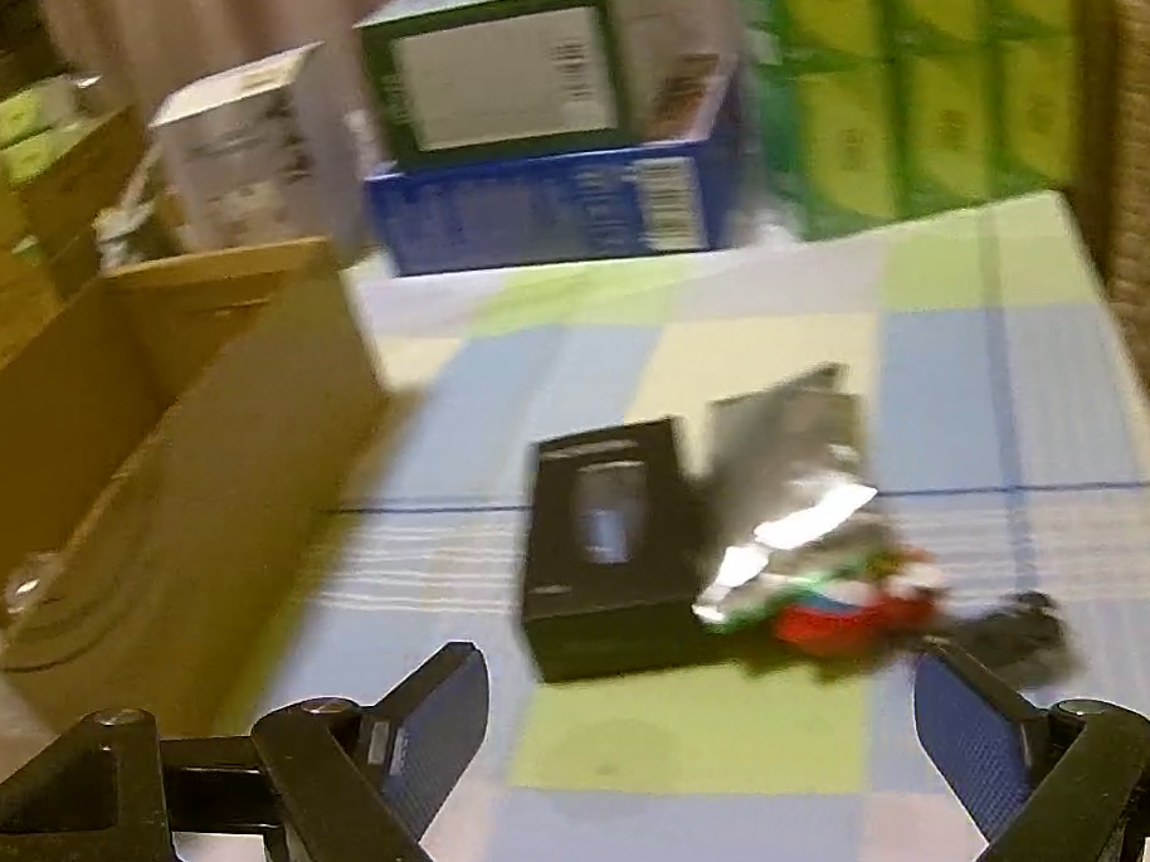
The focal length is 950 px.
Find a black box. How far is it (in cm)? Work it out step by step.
Pixel: (610, 545)
Endpoints: (524, 570), (699, 536)
Size in the image = sqrt((699 - 524)^2 + (570 - 536)^2) = 178 px
True size: about 8.0 cm
Distance = focal length * true size / size in the image = 950 * 8.0 / 178 = 42.7 cm
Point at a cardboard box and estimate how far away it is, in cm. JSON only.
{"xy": [176, 432], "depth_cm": 39.7}
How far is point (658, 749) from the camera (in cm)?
38.0
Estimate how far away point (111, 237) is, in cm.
118.3
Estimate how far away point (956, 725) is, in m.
0.110
